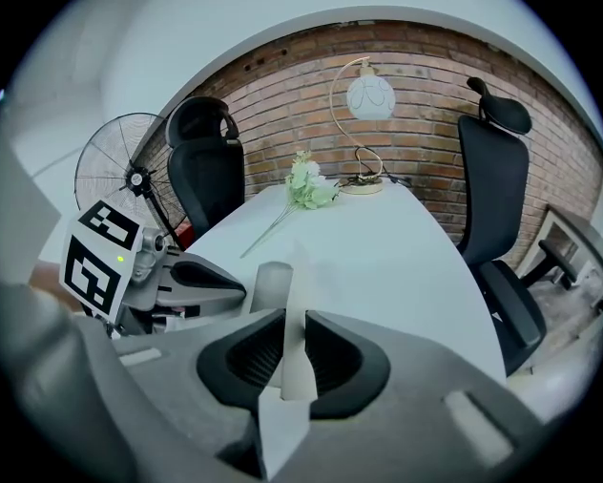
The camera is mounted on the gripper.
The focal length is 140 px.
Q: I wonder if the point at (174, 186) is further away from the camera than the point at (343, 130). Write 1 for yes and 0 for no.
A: 0
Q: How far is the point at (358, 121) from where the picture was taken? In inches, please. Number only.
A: 19
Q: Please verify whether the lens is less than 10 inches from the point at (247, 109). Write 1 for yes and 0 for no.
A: 0
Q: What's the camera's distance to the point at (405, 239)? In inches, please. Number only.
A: 9
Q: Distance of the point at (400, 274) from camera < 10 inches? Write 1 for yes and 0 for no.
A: 1
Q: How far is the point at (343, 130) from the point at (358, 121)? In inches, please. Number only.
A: 3
